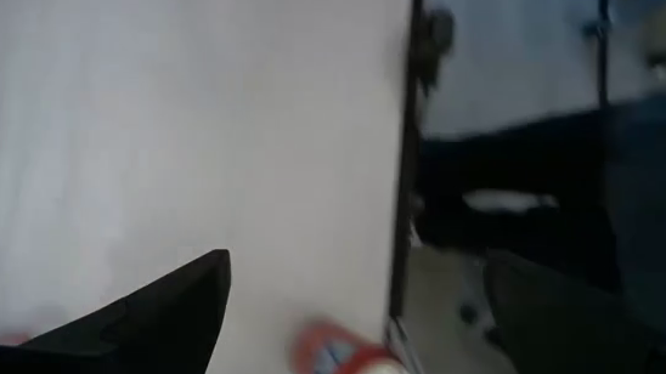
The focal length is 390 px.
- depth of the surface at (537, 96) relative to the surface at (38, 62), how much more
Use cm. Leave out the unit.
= 155.0
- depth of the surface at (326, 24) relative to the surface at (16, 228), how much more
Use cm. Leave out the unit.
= 13.7
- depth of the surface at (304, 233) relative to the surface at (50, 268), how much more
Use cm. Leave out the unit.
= 9.8
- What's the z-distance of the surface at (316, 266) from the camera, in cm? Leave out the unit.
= 40.7
